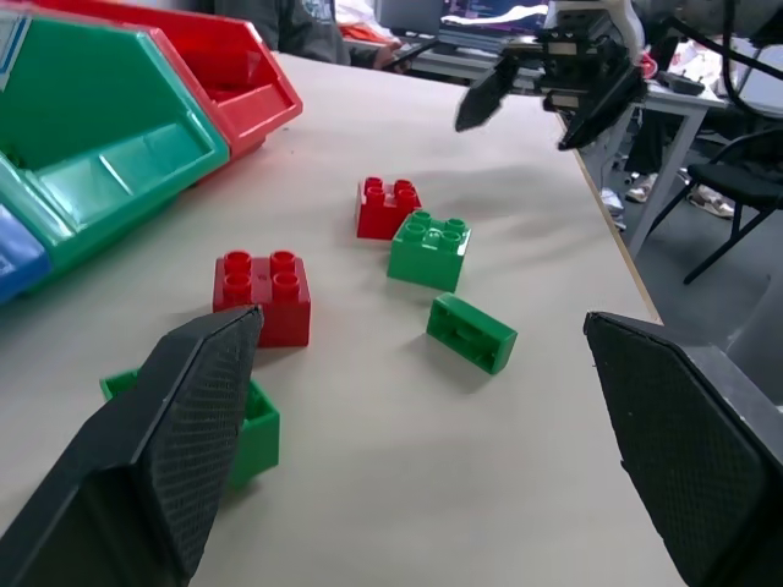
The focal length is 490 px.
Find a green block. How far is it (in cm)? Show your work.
Pixel: (471, 333)
Opposite edges: (431, 310), (509, 356)
Span in the image = √((509 - 431)² + (356 - 310)²) = 91 px
Physical span ≈ 3.6 cm
Distance = focal length · physical span / span in the image = 490 · 3.6 / 91 = 19.4 cm
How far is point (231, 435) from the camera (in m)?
0.08
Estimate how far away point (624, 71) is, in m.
0.31
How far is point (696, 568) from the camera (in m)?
0.07
